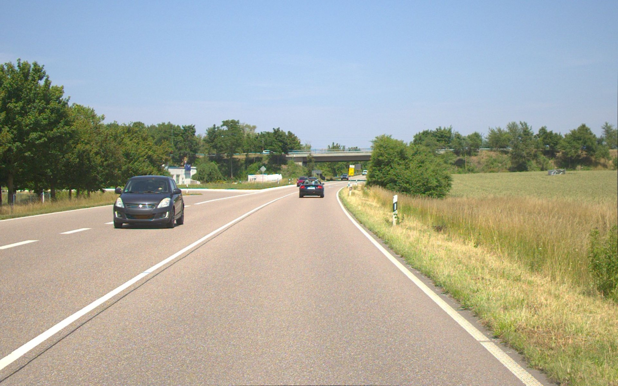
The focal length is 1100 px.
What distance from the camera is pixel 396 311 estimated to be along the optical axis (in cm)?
1234

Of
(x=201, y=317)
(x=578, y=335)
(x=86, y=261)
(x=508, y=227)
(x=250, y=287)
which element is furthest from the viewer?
(x=508, y=227)

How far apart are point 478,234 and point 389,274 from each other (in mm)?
10581

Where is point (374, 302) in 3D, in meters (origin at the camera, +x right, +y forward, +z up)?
(0.81, 13.18, -1.35)

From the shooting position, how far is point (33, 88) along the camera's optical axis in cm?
5690

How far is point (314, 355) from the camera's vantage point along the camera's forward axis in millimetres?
9346

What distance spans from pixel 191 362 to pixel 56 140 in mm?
52451

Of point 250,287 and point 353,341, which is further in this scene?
point 250,287

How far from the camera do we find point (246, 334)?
10.5m

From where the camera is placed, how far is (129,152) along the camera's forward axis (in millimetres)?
78428

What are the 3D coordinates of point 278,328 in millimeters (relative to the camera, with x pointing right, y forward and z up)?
(-276, 10816, -1363)

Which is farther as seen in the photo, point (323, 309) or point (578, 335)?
point (323, 309)

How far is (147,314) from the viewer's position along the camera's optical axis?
11904mm

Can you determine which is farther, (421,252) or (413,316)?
(421,252)

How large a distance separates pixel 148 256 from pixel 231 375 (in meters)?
11.7

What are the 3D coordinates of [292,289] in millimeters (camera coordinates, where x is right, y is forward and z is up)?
(-188, 14643, -1320)

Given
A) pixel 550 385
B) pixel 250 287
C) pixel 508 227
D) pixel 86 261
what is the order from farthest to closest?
pixel 508 227 → pixel 86 261 → pixel 250 287 → pixel 550 385

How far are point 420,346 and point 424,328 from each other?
3.78 feet

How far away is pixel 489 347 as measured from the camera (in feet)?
32.2

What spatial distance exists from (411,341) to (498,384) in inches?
80.5

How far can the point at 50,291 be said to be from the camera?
1420 centimetres

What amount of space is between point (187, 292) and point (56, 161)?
4644 cm

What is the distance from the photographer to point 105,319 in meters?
11.4
